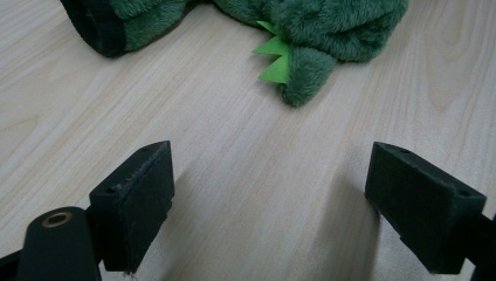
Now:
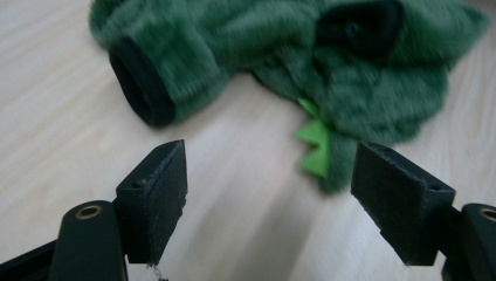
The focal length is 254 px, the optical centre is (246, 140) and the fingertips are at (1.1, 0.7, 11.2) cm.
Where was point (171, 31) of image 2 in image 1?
out of view
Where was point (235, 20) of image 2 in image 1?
out of view
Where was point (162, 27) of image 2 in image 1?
out of view
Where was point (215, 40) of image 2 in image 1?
out of view
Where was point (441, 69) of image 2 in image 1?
out of view
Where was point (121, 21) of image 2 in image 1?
out of view
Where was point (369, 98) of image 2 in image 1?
[321, 1]
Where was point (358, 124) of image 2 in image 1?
[313, 30]
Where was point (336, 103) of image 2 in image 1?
[288, 11]
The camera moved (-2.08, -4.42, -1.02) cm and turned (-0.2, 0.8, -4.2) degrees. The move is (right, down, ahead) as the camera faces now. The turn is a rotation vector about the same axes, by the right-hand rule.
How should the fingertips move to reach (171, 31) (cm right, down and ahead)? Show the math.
Same point in image 1: out of view, so can't triangulate
Depth by eye ≈ 13.4 cm
Right of the camera = (x - centre x) · depth / focal length = (171 - 246) · 13.4 / 254 = -4.0 cm
Down from the camera = (y - centre y) · depth / focal length = (31 - 140) · 13.4 / 254 = -5.8 cm
From the fingertips = (right, down, depth) - fingertips = (-4.0, -5.8, 13.4) - (1.1, 0.7, 11.2) = (-5.1, -6.5, 2.2) cm
If I closed now, would that point be between the fingertips? no
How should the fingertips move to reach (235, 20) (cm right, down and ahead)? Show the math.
Same point in image 1: out of view, so can't triangulate
Depth by eye ≈ 14.0 cm
Right of the camera = (x - centre x) · depth / focal length = (235 - 246) · 14.0 / 254 = -0.6 cm
Down from the camera = (y - centre y) · depth / focal length = (20 - 140) · 14.0 / 254 = -6.6 cm
From the fingertips = (right, down, depth) - fingertips = (-0.6, -6.6, 14.0) - (1.1, 0.7, 11.2) = (-1.7, -7.3, 2.8) cm
If I closed now, would that point be between the fingertips? no
